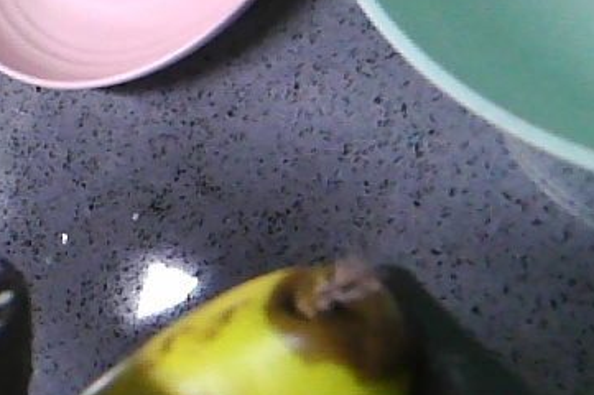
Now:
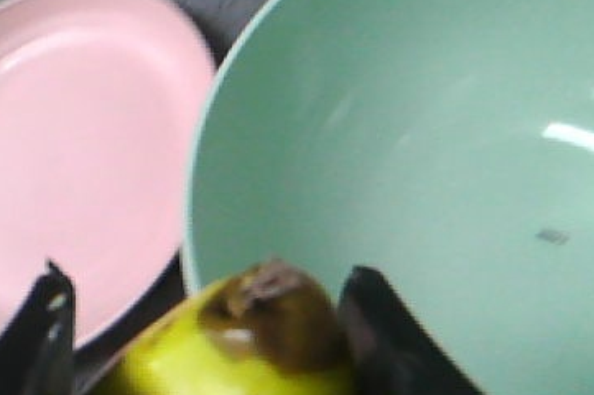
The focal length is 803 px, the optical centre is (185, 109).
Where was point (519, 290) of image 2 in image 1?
out of view
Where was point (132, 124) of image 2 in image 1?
out of view
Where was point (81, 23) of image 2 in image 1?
out of view
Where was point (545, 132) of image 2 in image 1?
out of view
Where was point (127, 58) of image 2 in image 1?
out of view
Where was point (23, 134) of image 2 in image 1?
out of view
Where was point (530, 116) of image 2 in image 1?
out of view
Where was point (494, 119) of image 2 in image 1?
out of view
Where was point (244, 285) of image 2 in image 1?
on the gripper
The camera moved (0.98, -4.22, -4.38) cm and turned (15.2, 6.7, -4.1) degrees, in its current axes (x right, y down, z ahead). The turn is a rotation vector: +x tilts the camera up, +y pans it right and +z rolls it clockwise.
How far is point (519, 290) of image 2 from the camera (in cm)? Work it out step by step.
Match in image 1: out of view, so can't triangulate
Estimated depth ≈ 28.9 cm
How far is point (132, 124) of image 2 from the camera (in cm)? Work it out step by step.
Match in image 1: out of view, so can't triangulate
Estimated depth ≈ 40.0 cm
